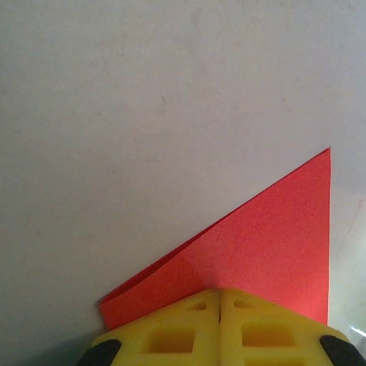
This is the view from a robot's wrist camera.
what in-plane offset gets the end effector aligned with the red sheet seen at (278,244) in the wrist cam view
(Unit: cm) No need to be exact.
right 2 cm and up 0 cm
